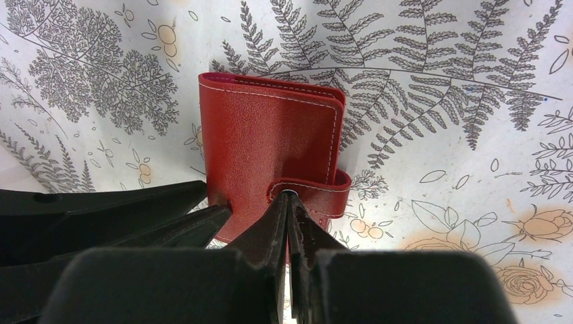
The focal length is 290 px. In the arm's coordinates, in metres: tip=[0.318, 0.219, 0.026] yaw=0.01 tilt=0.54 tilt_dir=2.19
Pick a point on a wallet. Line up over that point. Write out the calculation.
Wallet: pixel (271, 119)
Going straight down, the gripper lands at: (300, 181)
Gap right in the image ≈ -0.010 m
Gap up in the image ≈ 0.041 m
Image right, in the arm's axes = (cos(yaw), sin(yaw)) = (cos(0.01), sin(0.01)) = (1.000, 0.010)
Image up, in the arm's axes = (-sin(yaw), cos(yaw)) = (-0.010, 1.000)
Move = gap right × image right + gap up × image up = -0.010 × (1.000, 0.010) + 0.041 × (-0.010, 1.000) = (-0.010, 0.041) m
Target = tip + move = (0.318, 0.219) + (-0.010, 0.041) = (0.308, 0.260) m
Distance to move = √((-0.010)² + 0.041²) = 0.042 m
Lined up already (within 0.02 m)? 0.042 ≥ 0.02, so no
